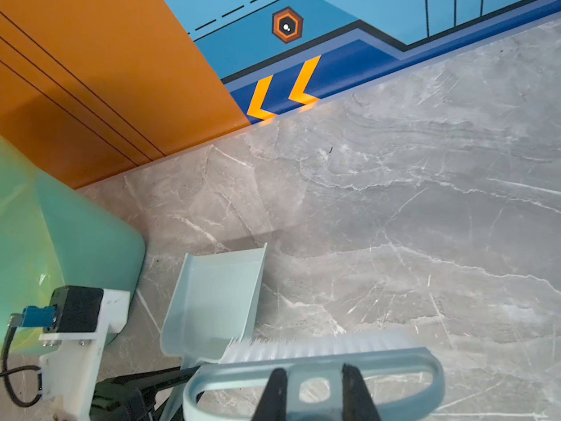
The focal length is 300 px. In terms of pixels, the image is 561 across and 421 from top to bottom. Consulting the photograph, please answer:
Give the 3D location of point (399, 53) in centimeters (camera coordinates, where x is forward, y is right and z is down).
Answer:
(44.9, 18.7, -22.8)

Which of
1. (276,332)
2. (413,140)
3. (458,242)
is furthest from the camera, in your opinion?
(413,140)

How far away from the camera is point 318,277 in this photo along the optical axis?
0.354 m

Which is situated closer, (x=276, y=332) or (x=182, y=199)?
(x=276, y=332)

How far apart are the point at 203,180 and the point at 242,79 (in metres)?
0.168

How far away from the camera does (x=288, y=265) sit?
0.381 meters

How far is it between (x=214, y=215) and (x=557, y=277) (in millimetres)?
425

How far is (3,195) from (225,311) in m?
0.249

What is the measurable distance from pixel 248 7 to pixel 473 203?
37.0 cm

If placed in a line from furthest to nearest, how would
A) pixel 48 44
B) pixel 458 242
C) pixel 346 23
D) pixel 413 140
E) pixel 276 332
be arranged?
pixel 48 44 → pixel 346 23 → pixel 413 140 → pixel 276 332 → pixel 458 242

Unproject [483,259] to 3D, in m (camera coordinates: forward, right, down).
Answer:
(0.279, 0.203, 0.046)

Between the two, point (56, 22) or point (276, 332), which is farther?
point (56, 22)

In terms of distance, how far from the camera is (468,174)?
0.323 metres

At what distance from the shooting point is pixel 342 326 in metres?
0.317

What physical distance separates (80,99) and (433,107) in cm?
56.5

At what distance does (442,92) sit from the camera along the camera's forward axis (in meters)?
0.389

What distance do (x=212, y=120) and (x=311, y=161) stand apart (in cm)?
23.2

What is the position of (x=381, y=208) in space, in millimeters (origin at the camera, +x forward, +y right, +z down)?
(355, 124, -2)

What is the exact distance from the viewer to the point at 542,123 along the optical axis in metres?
0.309

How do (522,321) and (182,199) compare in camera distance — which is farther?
(182,199)

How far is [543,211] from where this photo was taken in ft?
0.893

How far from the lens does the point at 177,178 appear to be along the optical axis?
56.7 centimetres

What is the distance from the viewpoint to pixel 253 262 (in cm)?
36.2
